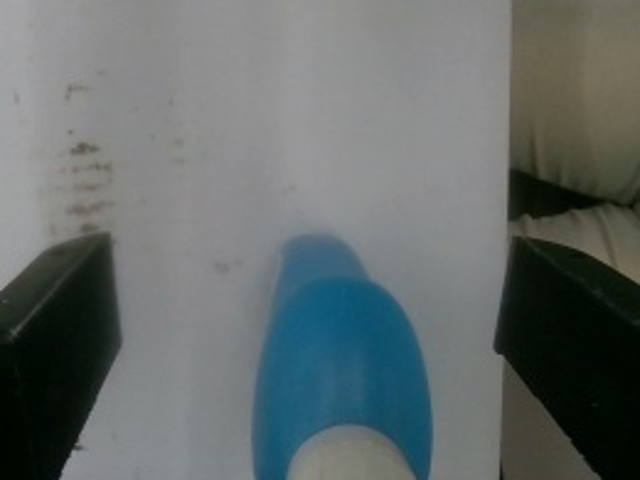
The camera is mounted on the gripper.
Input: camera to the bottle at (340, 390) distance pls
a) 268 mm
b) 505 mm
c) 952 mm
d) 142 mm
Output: d
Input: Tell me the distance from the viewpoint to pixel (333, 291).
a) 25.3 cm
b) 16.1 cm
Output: b
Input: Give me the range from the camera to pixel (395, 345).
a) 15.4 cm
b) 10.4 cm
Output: a
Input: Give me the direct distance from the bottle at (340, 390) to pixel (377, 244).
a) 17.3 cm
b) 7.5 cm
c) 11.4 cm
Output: a
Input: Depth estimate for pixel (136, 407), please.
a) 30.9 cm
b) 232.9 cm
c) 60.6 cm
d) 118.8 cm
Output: a
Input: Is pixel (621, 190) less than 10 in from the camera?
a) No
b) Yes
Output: a
